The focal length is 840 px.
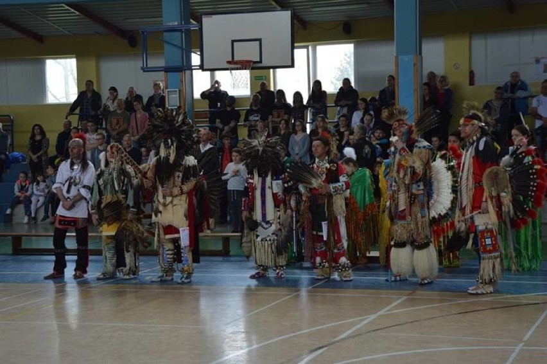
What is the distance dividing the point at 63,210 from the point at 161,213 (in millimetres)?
1270

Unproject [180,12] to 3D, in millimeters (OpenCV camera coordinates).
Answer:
(-1495, -2708, 13461)

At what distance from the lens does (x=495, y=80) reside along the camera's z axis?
17438 millimetres

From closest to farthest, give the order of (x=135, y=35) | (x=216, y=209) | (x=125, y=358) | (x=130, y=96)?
(x=125, y=358) → (x=216, y=209) → (x=130, y=96) → (x=135, y=35)

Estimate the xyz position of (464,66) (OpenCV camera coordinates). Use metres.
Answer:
(3.97, -2.40, 17.48)

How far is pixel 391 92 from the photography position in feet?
48.3

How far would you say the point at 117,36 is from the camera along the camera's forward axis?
1992 centimetres

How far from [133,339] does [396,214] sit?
124 inches

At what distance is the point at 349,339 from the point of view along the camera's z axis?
6074mm

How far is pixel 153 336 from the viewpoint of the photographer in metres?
6.35

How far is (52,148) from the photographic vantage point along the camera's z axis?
2008 centimetres

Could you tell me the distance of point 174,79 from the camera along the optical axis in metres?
13.4

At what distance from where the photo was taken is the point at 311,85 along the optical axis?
1912 cm

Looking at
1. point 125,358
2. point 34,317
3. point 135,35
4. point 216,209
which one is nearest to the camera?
point 125,358

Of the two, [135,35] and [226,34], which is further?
[135,35]

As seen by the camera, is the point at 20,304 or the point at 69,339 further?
the point at 20,304

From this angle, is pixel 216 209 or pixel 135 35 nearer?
pixel 216 209

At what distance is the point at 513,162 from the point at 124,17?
12.5 meters

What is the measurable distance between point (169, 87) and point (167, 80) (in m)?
0.13

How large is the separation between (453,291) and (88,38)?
47.2ft

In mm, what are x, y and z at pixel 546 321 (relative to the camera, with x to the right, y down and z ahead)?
(2088, 1070, 6441)

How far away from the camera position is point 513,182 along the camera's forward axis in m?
7.79

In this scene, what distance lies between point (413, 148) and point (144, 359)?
3.84 metres
